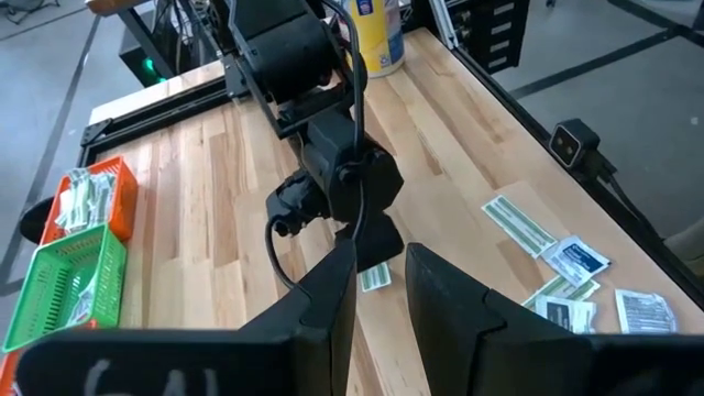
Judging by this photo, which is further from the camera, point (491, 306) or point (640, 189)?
point (640, 189)

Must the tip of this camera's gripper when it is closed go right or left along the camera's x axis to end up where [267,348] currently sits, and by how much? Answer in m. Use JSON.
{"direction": "left", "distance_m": 0.019}

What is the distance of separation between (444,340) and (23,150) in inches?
130.53

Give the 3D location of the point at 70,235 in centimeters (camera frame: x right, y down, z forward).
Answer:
(-40.7, 5.0, 50.6)

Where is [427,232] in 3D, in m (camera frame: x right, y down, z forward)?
(0.092, 0.040, 0.451)

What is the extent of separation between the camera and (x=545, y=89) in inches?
67.04

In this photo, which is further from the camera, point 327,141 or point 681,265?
point 681,265

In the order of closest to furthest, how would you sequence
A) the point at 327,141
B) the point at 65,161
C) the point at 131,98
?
the point at 327,141
the point at 131,98
the point at 65,161

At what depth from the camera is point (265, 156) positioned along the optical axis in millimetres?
602

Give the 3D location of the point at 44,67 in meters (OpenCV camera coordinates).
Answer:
(-2.769, -1.194, 3.152)

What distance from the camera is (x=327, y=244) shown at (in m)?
0.474

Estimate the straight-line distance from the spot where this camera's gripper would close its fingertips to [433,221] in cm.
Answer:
36.1

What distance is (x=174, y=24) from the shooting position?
2.161 meters

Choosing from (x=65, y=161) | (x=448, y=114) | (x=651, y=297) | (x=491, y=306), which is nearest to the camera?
(x=491, y=306)

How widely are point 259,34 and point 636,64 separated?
2.050 meters

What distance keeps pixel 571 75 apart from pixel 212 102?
173.1 cm

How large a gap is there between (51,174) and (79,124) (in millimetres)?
459

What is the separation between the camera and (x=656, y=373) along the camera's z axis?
0.121 ft

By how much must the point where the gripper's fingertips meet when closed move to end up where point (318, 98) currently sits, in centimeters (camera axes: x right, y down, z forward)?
(-3.9, -10.2, 17.9)

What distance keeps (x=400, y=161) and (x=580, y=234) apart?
0.248m

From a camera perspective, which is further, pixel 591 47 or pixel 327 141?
pixel 591 47

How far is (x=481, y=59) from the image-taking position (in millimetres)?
795

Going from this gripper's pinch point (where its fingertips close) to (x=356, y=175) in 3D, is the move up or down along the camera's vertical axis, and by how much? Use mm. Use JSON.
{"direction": "up", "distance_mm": 38}

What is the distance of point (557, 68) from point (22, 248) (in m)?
2.910

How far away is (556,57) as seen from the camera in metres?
1.822

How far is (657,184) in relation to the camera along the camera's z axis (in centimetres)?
130.0

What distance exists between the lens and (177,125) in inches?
28.16
